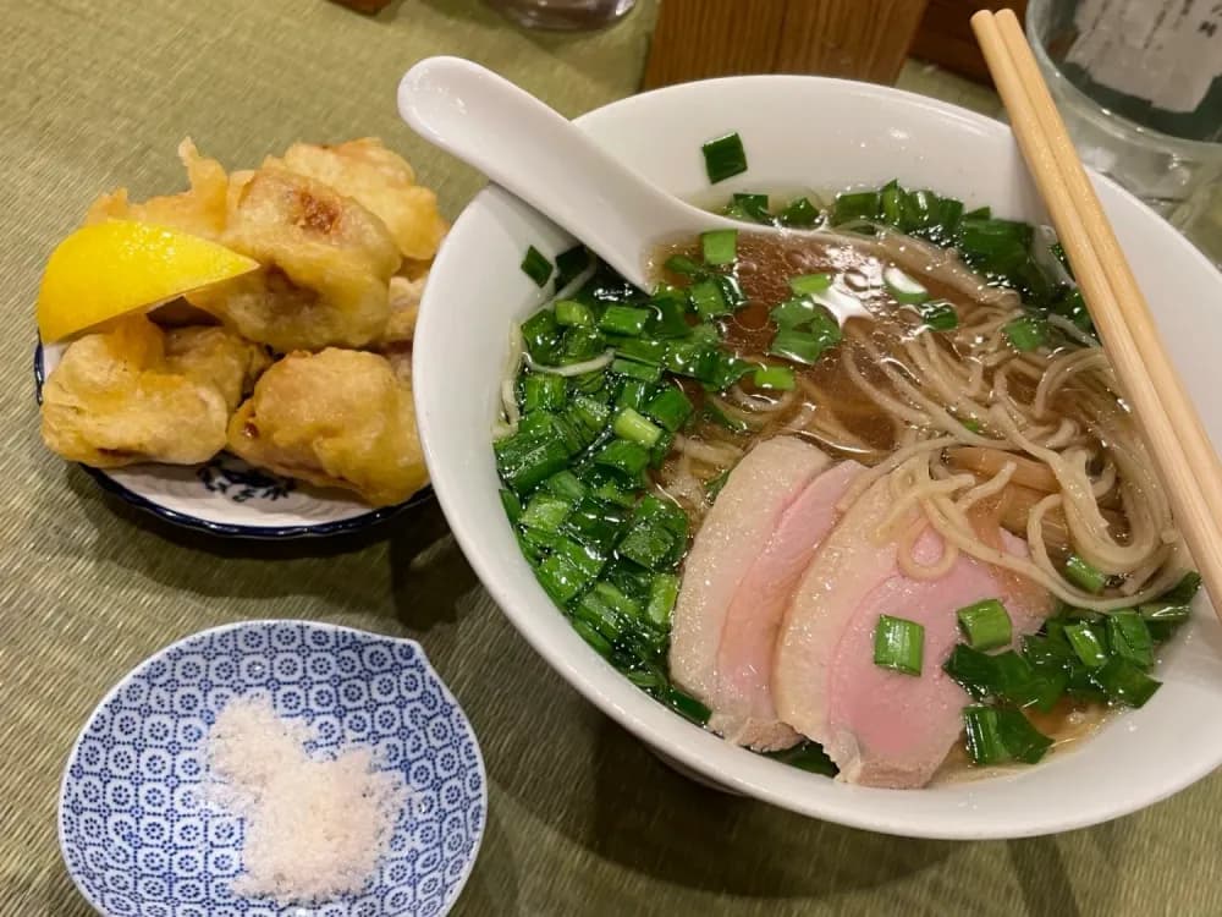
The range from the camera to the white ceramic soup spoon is 382 millimetres.
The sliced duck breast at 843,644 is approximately 59 millimetres in width.
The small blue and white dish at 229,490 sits 421 millimetres from the camera.
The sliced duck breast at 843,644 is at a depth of 341 millimetres.
